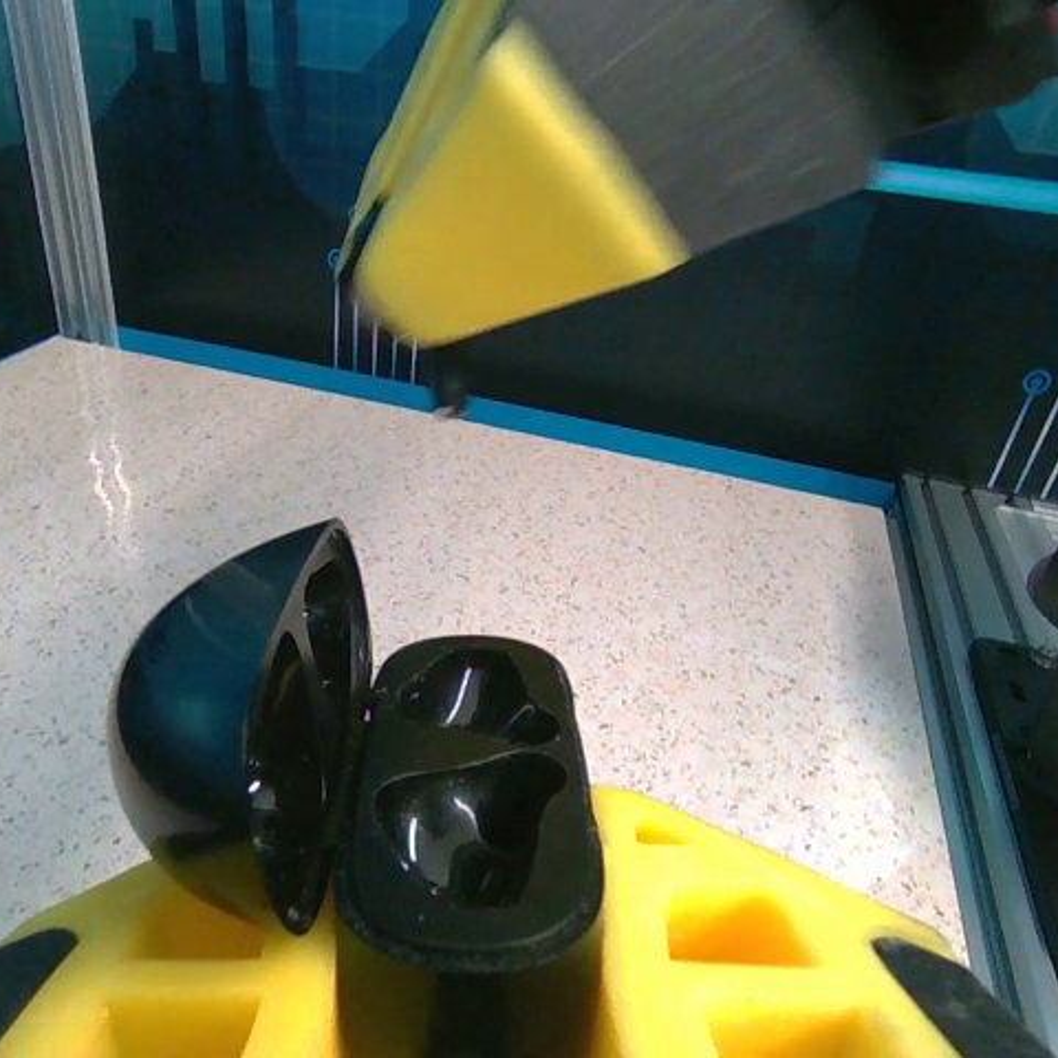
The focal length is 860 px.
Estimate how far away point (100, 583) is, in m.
0.472
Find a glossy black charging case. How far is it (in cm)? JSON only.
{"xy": [278, 772], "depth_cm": 6.2}
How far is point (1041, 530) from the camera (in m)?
0.596
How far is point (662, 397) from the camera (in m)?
0.687
